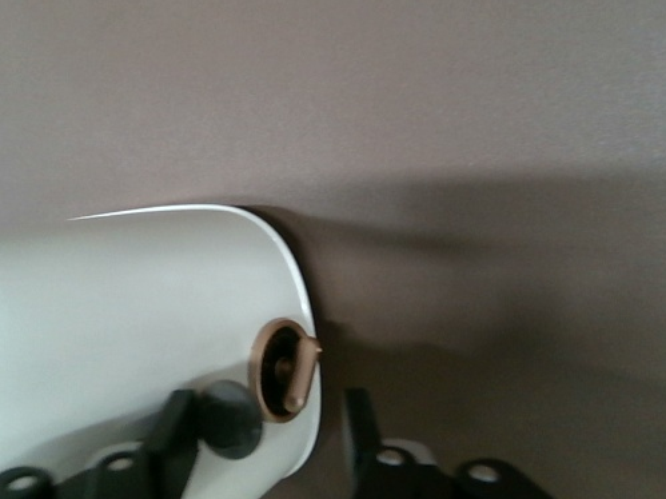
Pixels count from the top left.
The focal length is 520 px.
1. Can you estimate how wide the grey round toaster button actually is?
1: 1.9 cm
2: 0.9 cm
1
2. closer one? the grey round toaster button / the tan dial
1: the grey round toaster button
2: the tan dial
1
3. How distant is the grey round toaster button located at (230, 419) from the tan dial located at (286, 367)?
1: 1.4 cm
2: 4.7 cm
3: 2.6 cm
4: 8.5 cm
2
